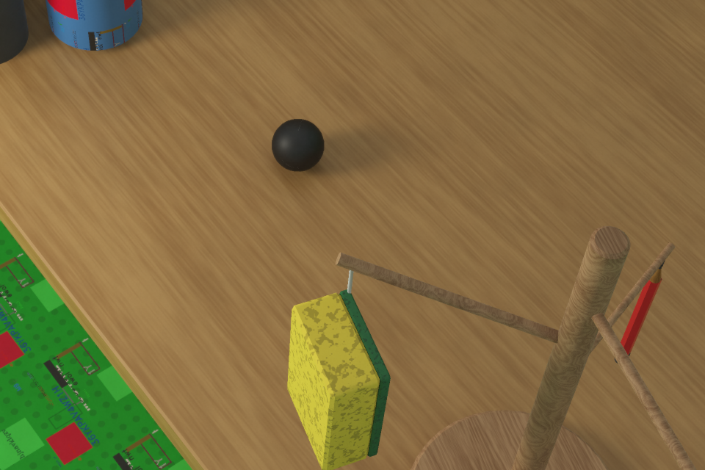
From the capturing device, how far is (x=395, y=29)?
1283 mm

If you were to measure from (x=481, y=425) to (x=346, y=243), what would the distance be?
0.192m

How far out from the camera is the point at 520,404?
42.22 inches

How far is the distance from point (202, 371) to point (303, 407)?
0.227 m

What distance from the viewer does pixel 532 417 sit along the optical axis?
0.896m

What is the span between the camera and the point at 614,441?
3.475ft

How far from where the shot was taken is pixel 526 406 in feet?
3.516

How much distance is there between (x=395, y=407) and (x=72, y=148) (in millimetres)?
348

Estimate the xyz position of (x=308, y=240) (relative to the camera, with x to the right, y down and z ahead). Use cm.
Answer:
(-3.5, 0.4, 114.6)

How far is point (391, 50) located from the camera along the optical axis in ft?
4.160

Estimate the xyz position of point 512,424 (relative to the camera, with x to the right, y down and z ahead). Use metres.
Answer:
(0.115, 0.137, 1.046)

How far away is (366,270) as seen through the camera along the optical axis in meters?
0.798

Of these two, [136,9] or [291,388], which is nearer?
[291,388]

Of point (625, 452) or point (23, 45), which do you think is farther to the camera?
point (23, 45)

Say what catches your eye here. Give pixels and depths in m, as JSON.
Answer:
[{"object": "sponge", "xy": [336, 380], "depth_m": 0.789}, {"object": "ball", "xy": [297, 145], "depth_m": 1.152}]

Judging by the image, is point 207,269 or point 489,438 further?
point 207,269

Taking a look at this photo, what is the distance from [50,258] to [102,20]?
0.716 feet

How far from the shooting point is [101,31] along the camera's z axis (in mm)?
1222
